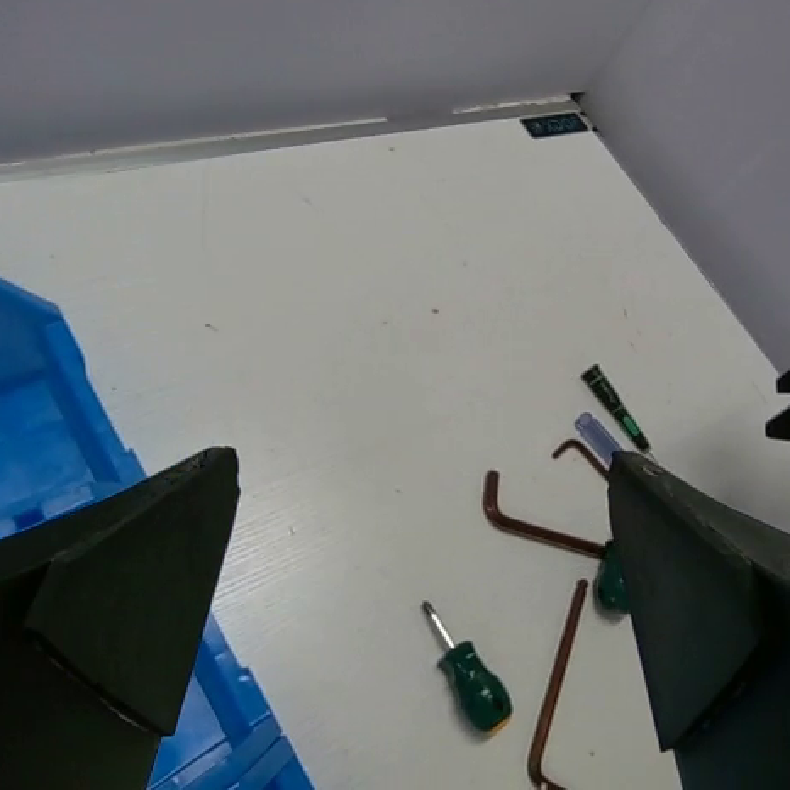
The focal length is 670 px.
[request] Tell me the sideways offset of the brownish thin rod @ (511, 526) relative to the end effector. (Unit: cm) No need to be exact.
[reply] Right: 6 cm.
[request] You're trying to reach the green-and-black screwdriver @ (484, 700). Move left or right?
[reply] Right.
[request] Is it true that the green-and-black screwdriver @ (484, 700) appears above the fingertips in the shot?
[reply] No.
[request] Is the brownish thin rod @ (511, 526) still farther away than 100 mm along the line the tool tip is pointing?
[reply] Yes.
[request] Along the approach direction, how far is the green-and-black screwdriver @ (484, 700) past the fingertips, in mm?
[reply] 40 mm.
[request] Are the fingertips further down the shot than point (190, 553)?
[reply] No.
